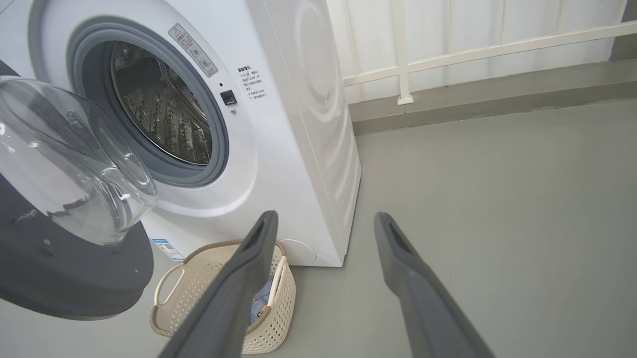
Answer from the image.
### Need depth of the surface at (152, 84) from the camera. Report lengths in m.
Around 0.618 meters.

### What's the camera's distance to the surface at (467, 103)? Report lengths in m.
Around 0.949 meters.

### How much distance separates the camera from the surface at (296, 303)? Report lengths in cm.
Around 56.5 centimeters.

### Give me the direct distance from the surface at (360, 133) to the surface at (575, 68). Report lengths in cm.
Around 89.3 centimeters.

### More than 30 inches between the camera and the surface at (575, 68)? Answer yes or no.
Yes.

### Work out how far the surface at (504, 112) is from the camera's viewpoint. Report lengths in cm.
Around 93.4 centimeters.

